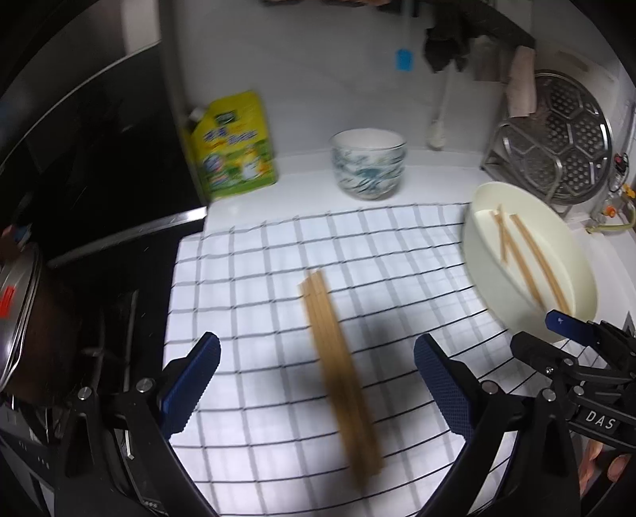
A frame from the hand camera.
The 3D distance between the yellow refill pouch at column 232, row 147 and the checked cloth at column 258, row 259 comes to 8.3in.
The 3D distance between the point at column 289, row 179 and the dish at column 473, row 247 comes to 13.4in.
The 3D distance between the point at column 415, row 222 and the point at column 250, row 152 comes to 11.8in.
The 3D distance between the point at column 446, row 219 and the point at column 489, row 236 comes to 3.3in.
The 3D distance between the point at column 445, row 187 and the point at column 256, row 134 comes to 15.2in.
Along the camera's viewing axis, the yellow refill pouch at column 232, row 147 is 14.3in out.
